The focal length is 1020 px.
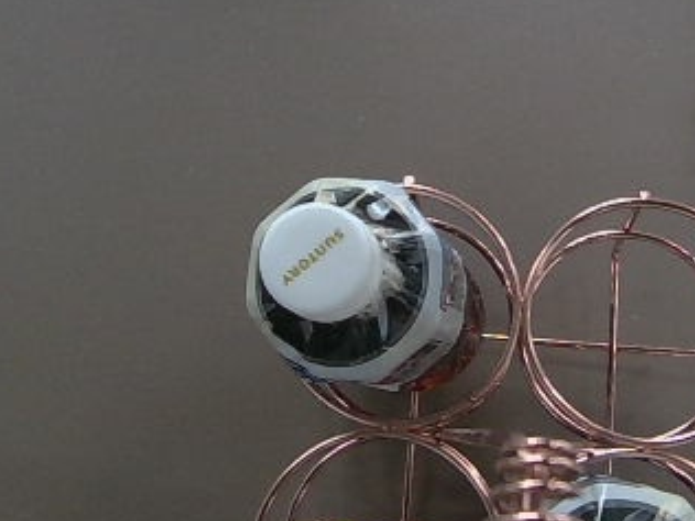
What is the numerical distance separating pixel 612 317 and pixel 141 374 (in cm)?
22.2

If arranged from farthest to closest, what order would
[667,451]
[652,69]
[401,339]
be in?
[652,69], [667,451], [401,339]

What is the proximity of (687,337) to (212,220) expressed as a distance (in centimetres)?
23.5

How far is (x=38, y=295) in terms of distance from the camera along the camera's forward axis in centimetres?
49.7

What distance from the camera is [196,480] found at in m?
0.476

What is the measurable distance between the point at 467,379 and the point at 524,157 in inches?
4.48

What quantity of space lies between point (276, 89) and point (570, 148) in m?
0.151

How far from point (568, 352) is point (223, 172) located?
18.8 centimetres

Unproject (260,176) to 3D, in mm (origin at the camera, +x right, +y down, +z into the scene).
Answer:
(-42, -41, 506)

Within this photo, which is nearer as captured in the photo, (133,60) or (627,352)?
(627,352)

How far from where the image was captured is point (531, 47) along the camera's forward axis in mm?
516

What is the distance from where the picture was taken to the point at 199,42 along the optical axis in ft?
1.712

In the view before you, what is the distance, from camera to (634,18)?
517 millimetres

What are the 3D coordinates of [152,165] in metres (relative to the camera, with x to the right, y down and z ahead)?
(-0.095, -0.047, 0.508)

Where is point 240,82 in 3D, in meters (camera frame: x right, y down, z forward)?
(-0.054, -0.090, 0.517)

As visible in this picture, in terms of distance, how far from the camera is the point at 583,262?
1.609 ft

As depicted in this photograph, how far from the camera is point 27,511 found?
476 millimetres

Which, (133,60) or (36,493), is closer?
(36,493)

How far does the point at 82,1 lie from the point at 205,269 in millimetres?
156

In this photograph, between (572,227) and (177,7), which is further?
(177,7)

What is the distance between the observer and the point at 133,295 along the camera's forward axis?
49.5 centimetres

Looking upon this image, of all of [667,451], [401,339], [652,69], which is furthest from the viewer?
[652,69]

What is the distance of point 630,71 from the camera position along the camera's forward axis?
0.511 m
